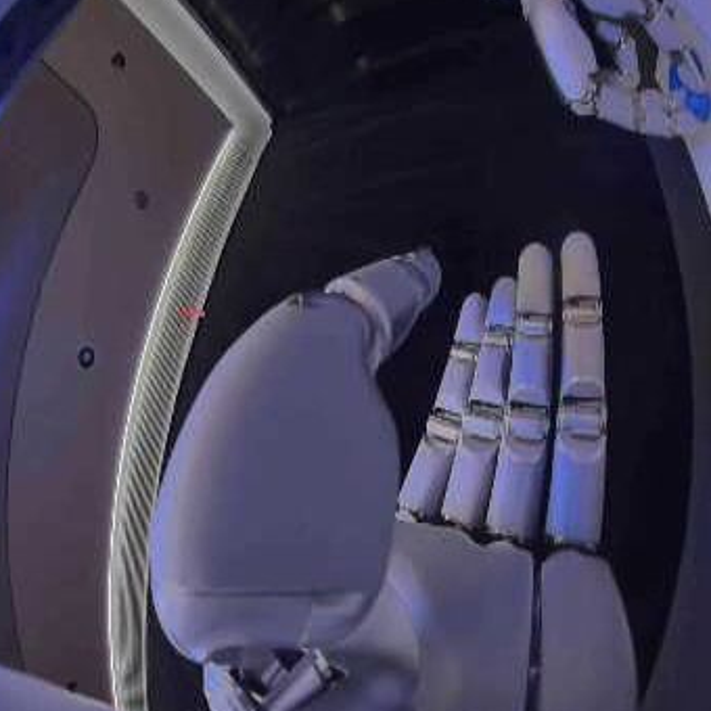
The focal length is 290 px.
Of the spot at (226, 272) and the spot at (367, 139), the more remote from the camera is the spot at (226, 272).
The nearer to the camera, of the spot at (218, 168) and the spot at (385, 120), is the spot at (385, 120).
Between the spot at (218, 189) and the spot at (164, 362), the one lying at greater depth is the spot at (218, 189).
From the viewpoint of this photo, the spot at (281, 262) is 86.3 cm away.
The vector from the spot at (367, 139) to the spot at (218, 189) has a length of 67.0 cm.
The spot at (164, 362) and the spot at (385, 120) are 106.1 cm apart.
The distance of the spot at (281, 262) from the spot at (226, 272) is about 29.4 cm.
